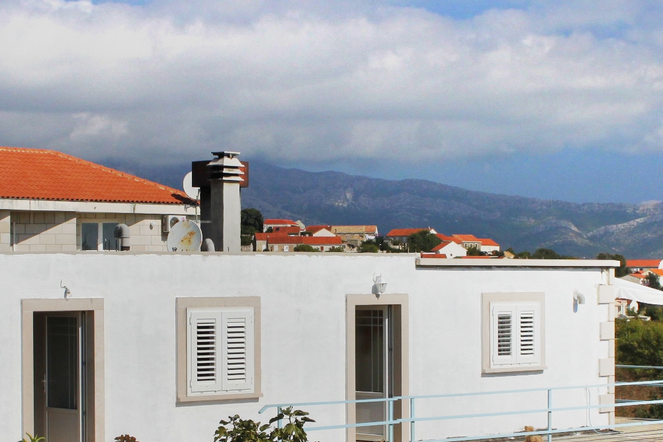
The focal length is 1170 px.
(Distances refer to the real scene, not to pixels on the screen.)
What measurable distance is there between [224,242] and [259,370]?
335 cm

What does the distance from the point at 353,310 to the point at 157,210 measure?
13525 millimetres

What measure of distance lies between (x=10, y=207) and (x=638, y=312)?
1963 inches

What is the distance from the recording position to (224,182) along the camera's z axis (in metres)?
19.3

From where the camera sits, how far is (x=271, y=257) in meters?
16.9

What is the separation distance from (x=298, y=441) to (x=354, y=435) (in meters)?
4.96

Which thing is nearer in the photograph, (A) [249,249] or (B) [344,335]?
(B) [344,335]

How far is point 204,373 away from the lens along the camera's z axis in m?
16.3

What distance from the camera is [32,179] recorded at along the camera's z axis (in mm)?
28499

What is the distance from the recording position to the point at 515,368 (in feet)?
62.1

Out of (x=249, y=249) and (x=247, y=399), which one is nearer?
(x=247, y=399)

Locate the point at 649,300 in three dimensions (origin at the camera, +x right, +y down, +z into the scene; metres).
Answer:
(5.64, 1.42, 20.70)

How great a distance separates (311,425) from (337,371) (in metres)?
1.16

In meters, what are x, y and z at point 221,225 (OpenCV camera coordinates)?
(-1.82, 0.09, 19.37)

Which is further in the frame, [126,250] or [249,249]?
[249,249]

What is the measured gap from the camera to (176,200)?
30.7 meters

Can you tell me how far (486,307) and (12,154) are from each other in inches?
596

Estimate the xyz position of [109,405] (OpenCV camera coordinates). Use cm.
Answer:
(-296, 247, 1557)

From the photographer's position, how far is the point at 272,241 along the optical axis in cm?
7383

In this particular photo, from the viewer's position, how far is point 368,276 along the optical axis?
17.6 metres

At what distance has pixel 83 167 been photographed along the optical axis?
30139mm
